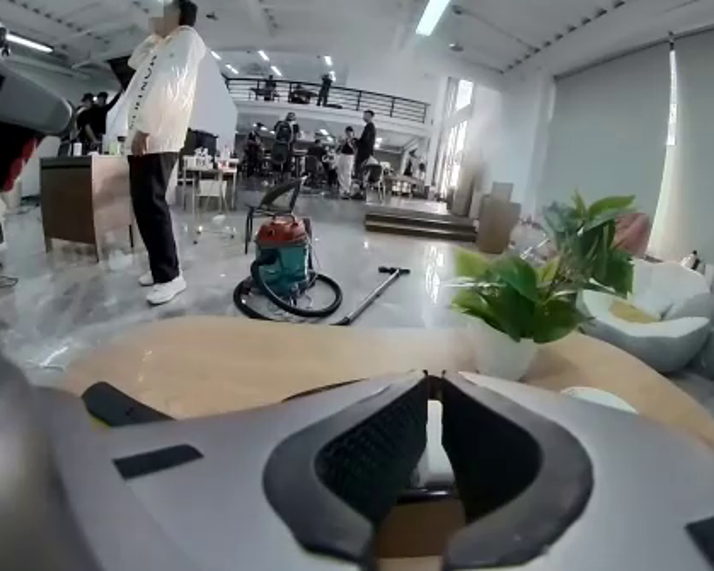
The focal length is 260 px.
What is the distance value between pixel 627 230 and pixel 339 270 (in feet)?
7.807

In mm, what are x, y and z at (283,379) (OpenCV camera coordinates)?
(-102, 128, 360)

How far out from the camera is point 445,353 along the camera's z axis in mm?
421

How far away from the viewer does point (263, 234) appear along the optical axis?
141.5cm

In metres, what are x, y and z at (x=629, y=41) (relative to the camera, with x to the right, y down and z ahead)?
(2.331, -2.192, 0.815)

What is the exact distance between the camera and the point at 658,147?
0.970 meters

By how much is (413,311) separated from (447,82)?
501.7 centimetres

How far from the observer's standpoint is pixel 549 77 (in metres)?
2.021

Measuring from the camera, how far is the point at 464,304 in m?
0.348

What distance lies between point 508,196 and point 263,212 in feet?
10.220

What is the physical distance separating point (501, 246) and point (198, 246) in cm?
330.6

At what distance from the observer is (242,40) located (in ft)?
9.302

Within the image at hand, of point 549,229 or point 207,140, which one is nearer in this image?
point 549,229

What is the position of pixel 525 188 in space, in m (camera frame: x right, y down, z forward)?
(2.149, -1.237, 2.688)

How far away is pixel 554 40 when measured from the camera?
1599 mm

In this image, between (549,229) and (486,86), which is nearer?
(549,229)

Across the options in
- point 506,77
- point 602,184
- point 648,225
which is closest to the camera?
point 648,225

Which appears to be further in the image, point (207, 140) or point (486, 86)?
point (207, 140)

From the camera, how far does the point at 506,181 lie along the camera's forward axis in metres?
3.094

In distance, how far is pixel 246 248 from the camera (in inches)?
86.28

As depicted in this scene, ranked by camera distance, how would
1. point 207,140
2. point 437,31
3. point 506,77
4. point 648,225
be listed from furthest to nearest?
point 207,140 → point 506,77 → point 437,31 → point 648,225

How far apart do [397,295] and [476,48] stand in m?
3.624

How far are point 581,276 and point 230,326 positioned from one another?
53.9cm
